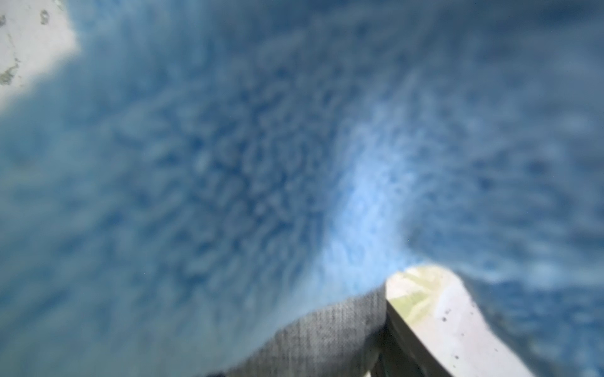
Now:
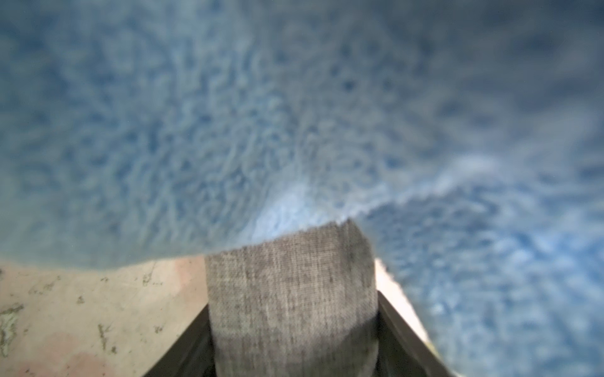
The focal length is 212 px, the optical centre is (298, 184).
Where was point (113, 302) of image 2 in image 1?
out of view
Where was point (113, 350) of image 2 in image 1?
out of view
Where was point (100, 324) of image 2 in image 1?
out of view
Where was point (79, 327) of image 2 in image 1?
out of view
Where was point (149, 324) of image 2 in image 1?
out of view
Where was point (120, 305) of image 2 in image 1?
out of view
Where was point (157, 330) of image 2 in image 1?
out of view
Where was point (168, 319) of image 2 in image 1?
out of view
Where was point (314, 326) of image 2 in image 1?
out of view
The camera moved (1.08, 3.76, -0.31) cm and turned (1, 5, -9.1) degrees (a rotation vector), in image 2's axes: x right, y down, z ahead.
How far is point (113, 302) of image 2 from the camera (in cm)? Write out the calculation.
Same point in image 1: out of view, so can't triangulate
Estimated depth: about 9.5 cm
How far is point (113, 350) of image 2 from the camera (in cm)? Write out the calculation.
Same point in image 1: out of view, so can't triangulate
Estimated depth: about 9.5 cm
